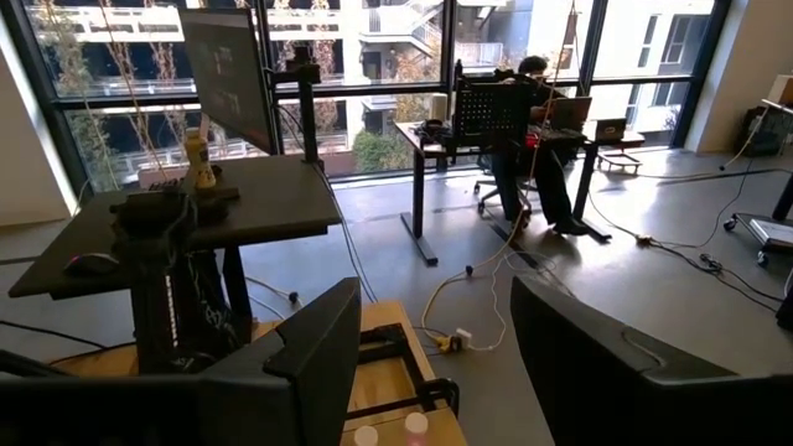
how far ahead of the gripper tips is the translucent pink bottle at (416, 423) along its axis
Answer in a sentence.
Answer:
Ignoring sideways offset, the translucent pink bottle at (416, 423) is ahead of the fingertips along the gripper's axis by 26.3 centimetres.
In the wrist-mounted camera's frame, is an up or a down shift needed to point at the translucent pink bottle at (416, 423)? Answer in a sentence.
Answer:
Aiming the end effector at the translucent pink bottle at (416, 423) requires, in the camera image, a move down.
